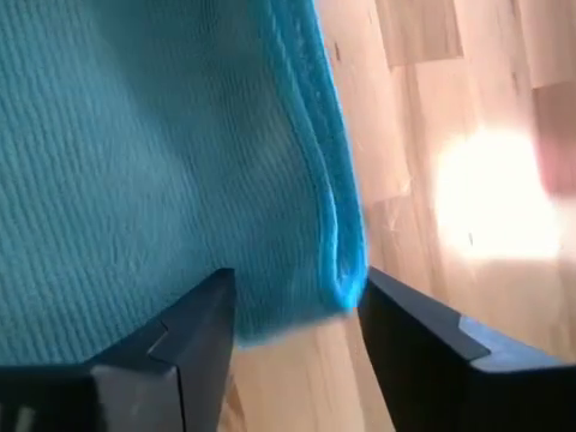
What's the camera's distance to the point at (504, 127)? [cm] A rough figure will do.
19 centimetres.
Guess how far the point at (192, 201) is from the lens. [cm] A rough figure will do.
11 centimetres.
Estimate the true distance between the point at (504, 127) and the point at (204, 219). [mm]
151 millimetres.
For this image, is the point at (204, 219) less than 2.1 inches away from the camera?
Nope.
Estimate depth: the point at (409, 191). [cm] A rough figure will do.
16 centimetres.
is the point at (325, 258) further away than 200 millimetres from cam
Nope.
